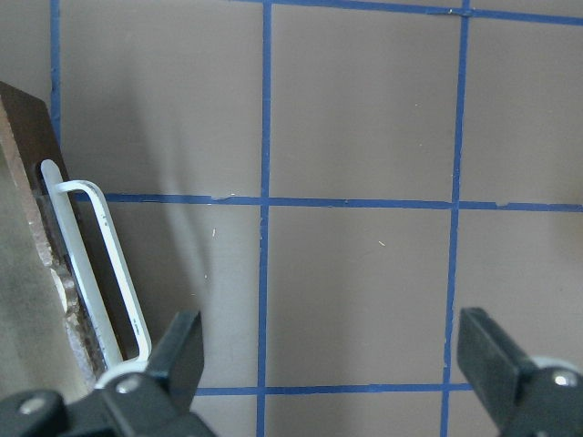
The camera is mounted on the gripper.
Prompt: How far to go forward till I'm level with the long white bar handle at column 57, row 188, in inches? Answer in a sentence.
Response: Projected onto the approach axis, the distance from the fingertips to the long white bar handle at column 57, row 188 comes to 7.1 inches.

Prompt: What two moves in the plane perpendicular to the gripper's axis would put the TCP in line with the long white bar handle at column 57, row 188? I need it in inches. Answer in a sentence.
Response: The alignment correction needed for the long white bar handle at column 57, row 188 in gripper coordinates is 8.1 inches to the left and 0.9 inches up.

